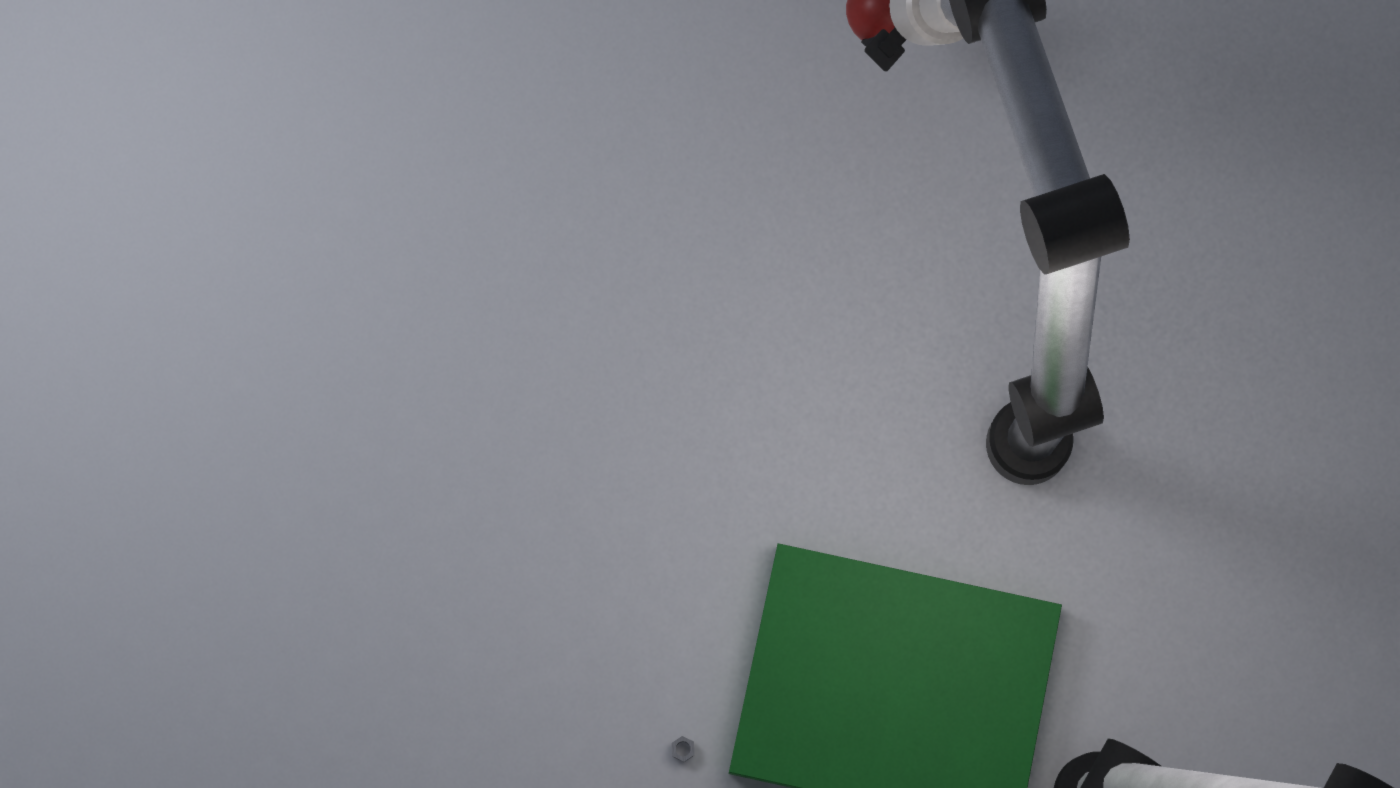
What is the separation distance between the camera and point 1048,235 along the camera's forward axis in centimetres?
175.1

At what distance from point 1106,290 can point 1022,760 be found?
1.409 feet

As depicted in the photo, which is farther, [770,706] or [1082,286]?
[770,706]

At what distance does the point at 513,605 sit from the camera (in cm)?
219.3

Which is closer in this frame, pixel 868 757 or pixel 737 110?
pixel 868 757

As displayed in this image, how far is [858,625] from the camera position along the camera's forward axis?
2.17m

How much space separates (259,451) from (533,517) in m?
0.25

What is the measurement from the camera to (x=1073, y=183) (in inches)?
69.92

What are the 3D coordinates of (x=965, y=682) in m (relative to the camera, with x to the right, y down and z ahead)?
(0.228, 0.248, 2.155)

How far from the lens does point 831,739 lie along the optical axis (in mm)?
2145

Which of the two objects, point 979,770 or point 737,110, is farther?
point 737,110

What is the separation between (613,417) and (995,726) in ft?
1.41

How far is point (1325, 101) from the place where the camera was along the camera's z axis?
90.08 inches

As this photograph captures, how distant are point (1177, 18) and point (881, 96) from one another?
283mm

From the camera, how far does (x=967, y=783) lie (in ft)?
7.01

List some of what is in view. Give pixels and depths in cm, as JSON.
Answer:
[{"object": "nut", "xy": [683, 757], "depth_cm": 215.6}]

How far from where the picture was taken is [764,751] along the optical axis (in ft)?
7.03

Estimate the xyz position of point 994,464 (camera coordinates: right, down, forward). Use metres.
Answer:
(0.259, 0.062, 2.205)
